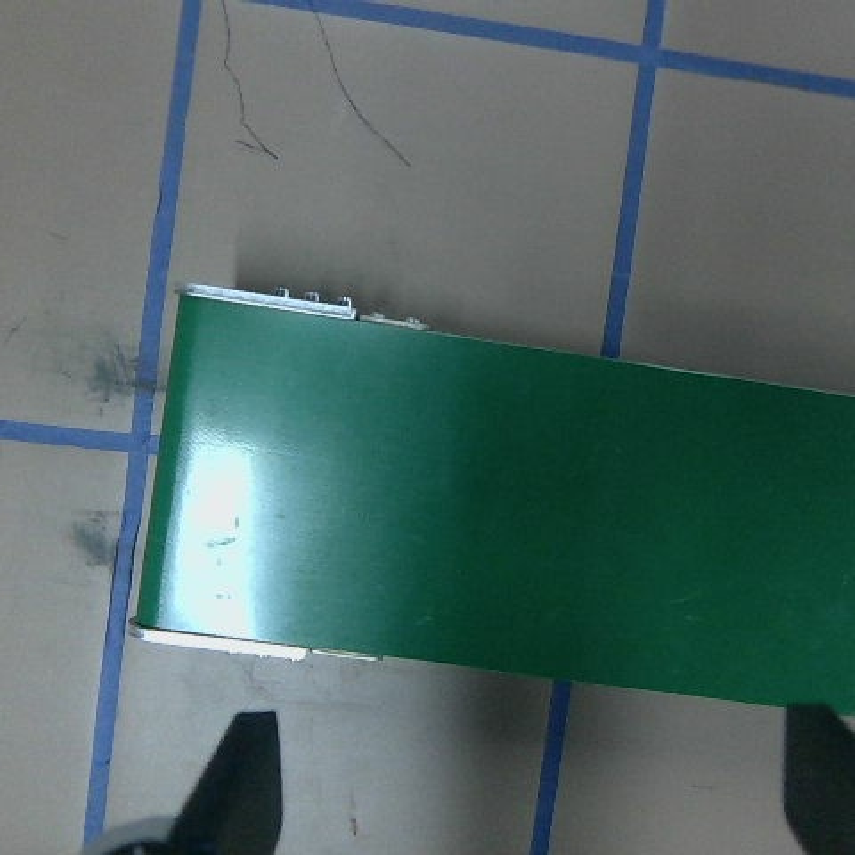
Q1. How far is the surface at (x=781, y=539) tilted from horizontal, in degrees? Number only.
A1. 1

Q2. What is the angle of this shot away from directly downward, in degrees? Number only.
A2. 2

